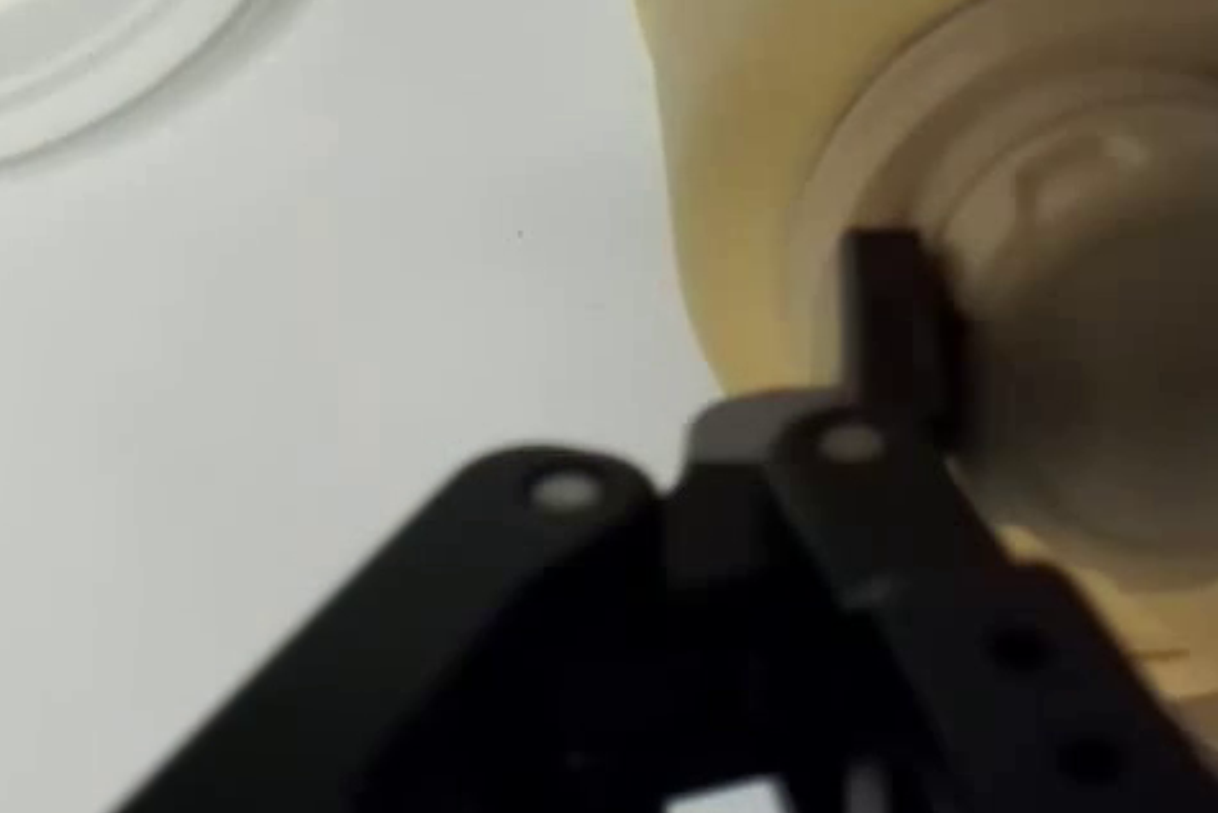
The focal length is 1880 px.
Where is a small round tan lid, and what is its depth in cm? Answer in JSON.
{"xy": [1170, 268], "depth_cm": 15.2}
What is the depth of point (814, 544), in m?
0.114
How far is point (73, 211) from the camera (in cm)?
41.0
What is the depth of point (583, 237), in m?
0.424
